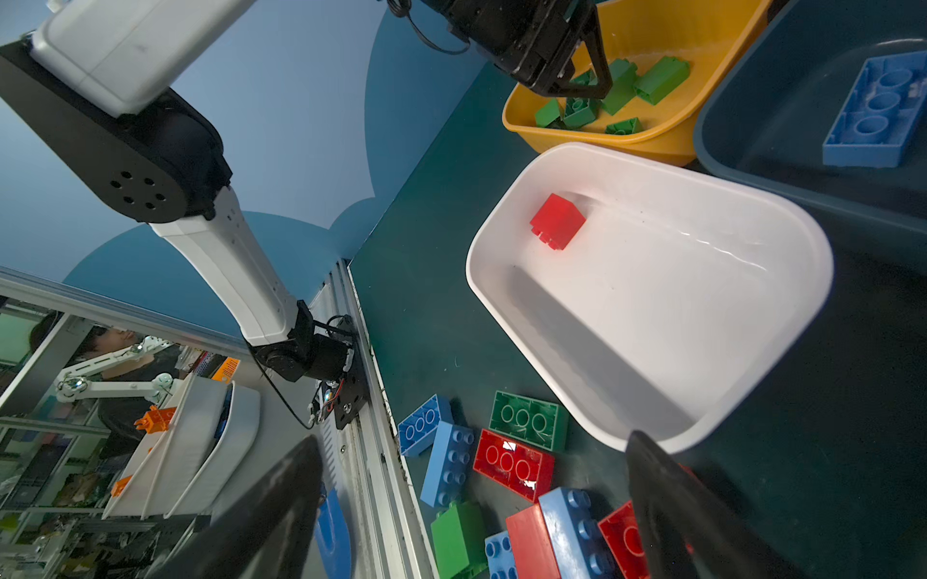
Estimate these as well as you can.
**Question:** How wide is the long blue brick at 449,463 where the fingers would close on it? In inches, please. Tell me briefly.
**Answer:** About 1.4 inches, judging by the image.

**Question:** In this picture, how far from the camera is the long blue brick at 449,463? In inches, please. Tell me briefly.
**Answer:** Estimated at 11.6 inches.

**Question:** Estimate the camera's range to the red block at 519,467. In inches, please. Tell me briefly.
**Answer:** It's 10.1 inches away.

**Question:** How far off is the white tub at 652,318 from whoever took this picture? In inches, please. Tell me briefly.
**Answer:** Estimated at 10.0 inches.

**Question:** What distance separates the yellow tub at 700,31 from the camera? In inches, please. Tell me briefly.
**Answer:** 12.4 inches from the camera.

